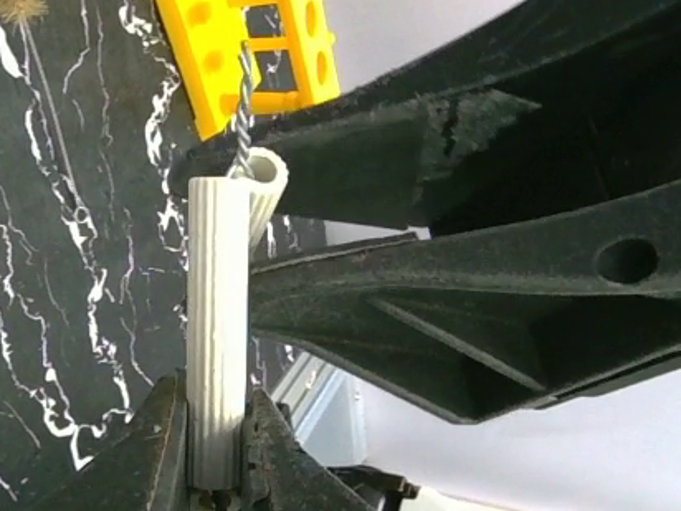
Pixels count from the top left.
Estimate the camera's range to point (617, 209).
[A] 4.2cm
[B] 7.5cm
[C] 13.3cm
C
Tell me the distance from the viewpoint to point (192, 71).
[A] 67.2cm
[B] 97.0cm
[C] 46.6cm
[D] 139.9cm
C
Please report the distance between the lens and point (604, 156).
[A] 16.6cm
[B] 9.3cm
A
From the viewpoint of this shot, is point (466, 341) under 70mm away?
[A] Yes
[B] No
B
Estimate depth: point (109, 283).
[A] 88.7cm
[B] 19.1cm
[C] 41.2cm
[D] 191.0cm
C
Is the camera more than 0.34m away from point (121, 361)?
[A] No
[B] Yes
B
